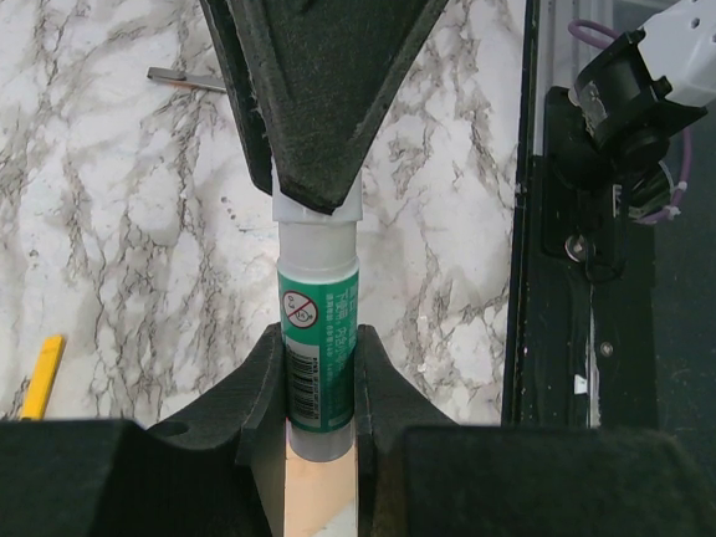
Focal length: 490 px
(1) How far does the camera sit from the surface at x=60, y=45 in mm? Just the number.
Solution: 485
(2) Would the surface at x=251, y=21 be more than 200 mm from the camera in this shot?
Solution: Nope
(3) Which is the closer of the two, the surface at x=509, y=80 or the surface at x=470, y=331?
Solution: surface at x=470, y=331
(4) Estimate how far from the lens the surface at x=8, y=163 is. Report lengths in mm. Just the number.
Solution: 434
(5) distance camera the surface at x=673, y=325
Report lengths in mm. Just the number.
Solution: 458
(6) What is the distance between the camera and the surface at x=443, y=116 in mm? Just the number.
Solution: 513
